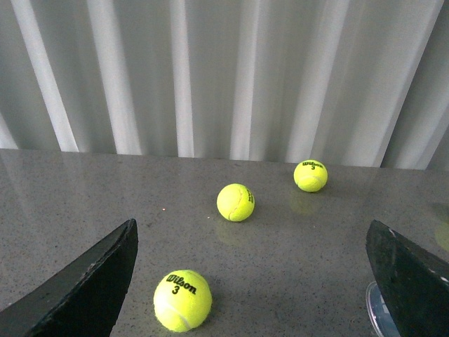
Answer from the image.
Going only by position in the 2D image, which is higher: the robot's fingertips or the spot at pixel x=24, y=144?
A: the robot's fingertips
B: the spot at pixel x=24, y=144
B
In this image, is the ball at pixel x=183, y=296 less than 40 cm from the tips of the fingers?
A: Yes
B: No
A
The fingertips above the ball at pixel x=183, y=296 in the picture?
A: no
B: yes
B
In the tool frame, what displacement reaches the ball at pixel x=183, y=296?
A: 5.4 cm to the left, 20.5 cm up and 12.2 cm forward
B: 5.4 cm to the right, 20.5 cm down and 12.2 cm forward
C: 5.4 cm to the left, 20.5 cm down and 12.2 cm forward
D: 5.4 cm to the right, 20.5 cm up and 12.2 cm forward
C
